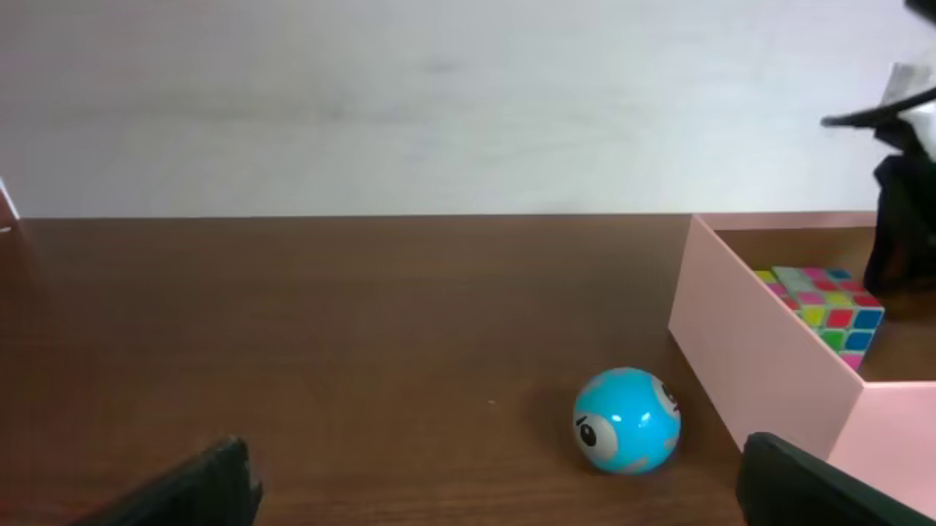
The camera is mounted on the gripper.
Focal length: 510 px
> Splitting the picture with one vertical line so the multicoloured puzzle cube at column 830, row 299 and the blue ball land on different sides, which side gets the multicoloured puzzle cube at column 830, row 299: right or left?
Right
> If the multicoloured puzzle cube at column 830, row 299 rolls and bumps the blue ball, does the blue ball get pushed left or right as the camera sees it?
Left
